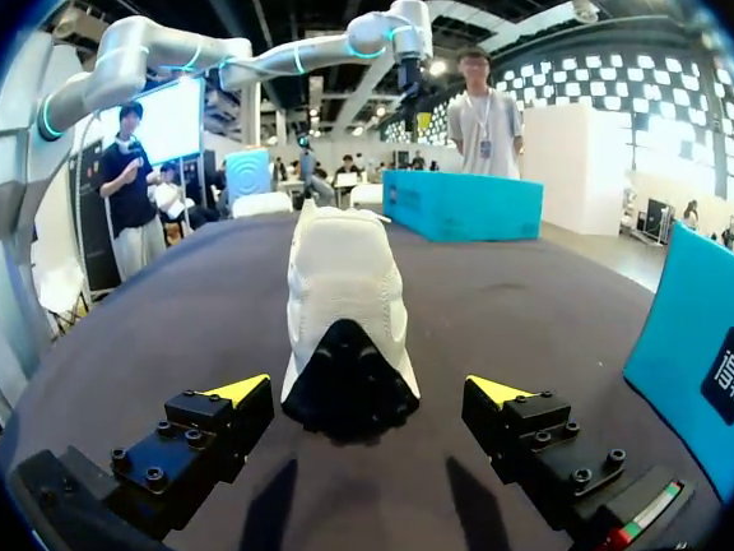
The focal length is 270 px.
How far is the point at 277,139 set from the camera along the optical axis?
19.543ft

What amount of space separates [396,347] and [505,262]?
35.2 centimetres

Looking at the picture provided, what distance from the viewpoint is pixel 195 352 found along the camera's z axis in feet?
0.678

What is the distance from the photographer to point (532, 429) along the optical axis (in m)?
0.055

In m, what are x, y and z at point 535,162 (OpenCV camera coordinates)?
(3.481, -2.365, 4.401)

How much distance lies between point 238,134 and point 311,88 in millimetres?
2228

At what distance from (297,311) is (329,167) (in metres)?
6.516

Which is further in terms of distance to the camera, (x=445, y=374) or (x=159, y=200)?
(x=159, y=200)

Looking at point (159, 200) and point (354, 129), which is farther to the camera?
point (354, 129)

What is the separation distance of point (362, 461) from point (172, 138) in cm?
228.8

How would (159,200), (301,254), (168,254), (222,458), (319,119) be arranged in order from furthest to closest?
(319,119)
(159,200)
(168,254)
(301,254)
(222,458)

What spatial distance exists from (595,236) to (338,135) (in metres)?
6.569

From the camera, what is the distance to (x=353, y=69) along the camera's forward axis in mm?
5014

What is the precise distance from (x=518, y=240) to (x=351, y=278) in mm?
551

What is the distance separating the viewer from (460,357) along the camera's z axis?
0.204m

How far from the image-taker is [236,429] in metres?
0.083

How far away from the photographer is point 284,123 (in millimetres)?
6019

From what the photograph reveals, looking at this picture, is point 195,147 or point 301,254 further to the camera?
point 195,147

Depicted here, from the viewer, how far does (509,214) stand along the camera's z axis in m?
0.519

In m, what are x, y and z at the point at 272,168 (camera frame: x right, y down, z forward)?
(-1.218, -1.372, 3.108)

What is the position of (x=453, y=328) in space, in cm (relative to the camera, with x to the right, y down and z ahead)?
(8.3, 5.1, 24.5)

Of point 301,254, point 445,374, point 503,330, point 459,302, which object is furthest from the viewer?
point 459,302

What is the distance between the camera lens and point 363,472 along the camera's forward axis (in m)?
0.116
